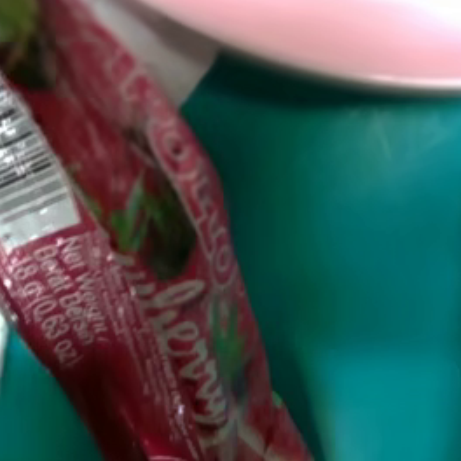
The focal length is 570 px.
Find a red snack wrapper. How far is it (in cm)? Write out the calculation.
Location: (105, 241)
Edge pixels: (17, 324), (232, 249)
Size in pixels = √((232 - 17)² + (324 - 249)²) = 228 px
Real size ≈ 3.6 cm
Distance from the camera = focal length × real size / size in pixels = 570 × 3.6 / 228 = 9.0 cm
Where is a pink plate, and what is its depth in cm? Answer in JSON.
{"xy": [411, 37], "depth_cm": 8.5}
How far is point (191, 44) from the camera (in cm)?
10.0
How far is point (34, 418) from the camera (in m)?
0.130
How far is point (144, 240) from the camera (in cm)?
8.5
